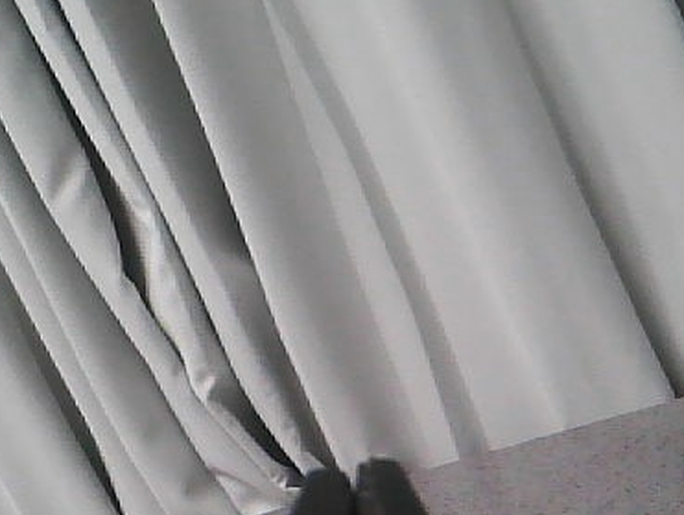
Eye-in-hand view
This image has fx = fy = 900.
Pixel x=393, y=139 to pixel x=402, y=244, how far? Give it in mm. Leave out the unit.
91

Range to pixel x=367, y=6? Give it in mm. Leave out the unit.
704

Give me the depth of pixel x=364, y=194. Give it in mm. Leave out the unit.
771

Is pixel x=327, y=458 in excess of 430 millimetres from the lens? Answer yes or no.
yes

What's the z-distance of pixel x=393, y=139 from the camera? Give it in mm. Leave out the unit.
747

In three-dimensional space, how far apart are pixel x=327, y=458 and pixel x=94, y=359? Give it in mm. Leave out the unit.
226

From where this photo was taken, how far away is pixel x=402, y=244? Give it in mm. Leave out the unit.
775

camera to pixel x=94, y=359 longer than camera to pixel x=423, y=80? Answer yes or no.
yes

